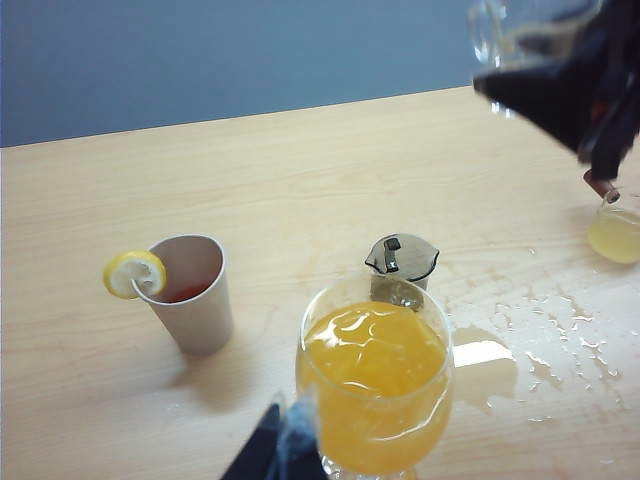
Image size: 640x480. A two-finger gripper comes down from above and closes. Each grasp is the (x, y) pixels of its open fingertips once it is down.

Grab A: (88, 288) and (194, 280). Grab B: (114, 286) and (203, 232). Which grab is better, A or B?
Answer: A

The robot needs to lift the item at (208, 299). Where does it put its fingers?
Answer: [[137, 312], [227, 251]]

